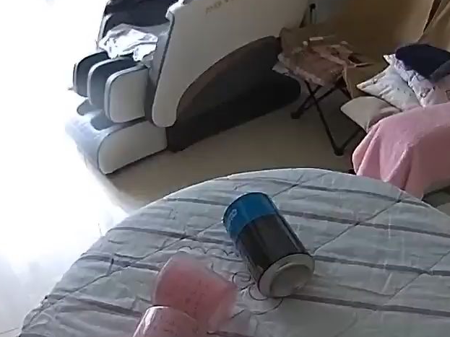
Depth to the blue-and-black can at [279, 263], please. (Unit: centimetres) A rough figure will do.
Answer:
Roughly 45 centimetres
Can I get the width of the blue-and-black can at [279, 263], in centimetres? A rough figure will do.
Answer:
Roughly 6 centimetres
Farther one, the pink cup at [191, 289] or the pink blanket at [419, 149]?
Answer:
The pink blanket
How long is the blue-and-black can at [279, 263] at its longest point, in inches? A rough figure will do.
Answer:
Roughly 5 inches
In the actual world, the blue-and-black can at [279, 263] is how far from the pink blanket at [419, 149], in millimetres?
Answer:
Roughly 705 millimetres
